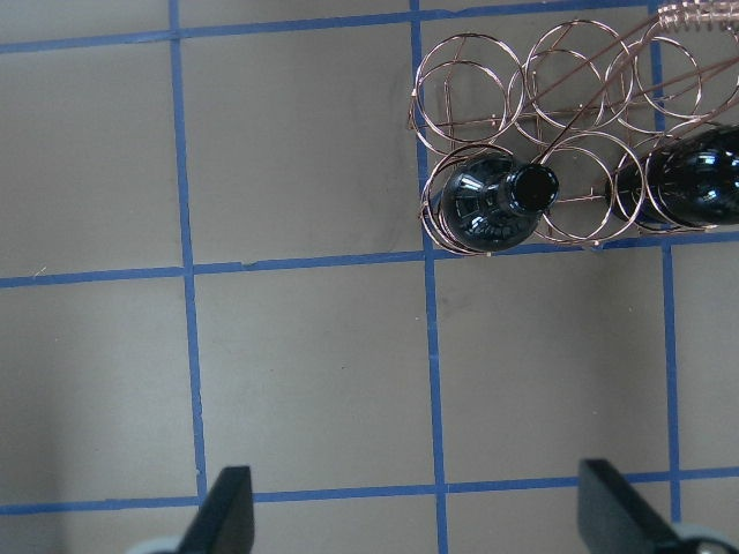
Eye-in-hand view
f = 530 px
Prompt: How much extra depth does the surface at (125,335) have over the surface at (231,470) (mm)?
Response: 409 millimeters

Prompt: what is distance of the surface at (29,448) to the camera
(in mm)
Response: 554 millimeters

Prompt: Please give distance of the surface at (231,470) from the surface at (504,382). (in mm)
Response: 441 millimeters

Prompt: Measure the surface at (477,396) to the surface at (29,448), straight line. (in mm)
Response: 470 millimeters

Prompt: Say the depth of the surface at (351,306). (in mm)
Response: 544 millimeters

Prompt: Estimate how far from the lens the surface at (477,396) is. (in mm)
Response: 544 millimeters

